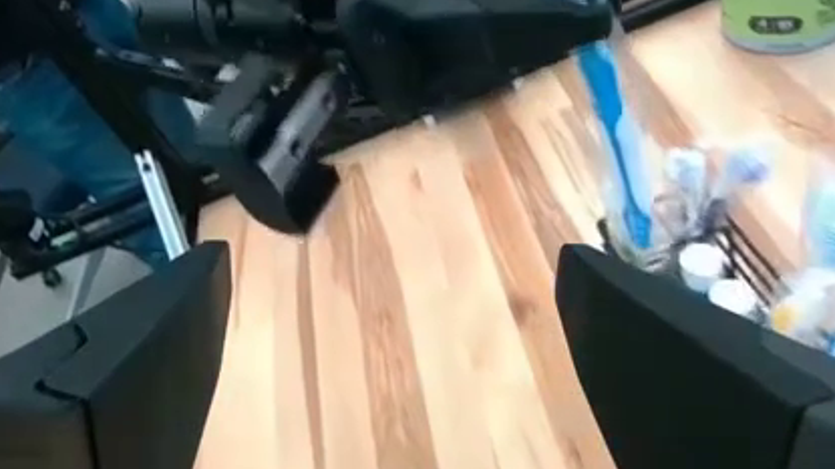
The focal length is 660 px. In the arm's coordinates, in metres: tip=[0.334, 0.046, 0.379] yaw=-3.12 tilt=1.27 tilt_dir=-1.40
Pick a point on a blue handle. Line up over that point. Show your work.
Blue handle: at (606, 95)
Where the gripper would land: below the picture
Offset right in the picture ~ 0.058 m
Offset up in the picture ~ 0.114 m
Picture right, in the arm's axes = (cos(yaw), sin(yaw)) = (cos(-3.12), sin(-3.12)) = (-1.000, -0.022)
Picture up, in the arm's axes = (-sin(yaw), cos(yaw)) = (0.022, -1.000)
Move = offset right * picture right + offset up * picture up = 0.058 * (-1.000, -0.022) + 0.114 * (0.022, -1.000) = (-0.055, -0.115) m
New position = tip + move = (0.334, 0.046) + (-0.055, -0.115) = (0.279, -0.069) m
Length of the move = sqrt((-0.055)**2 + (-0.115)**2) = 0.127 m
Already lined up (within 0.02 m)? 0.127 >= 0.02, so no
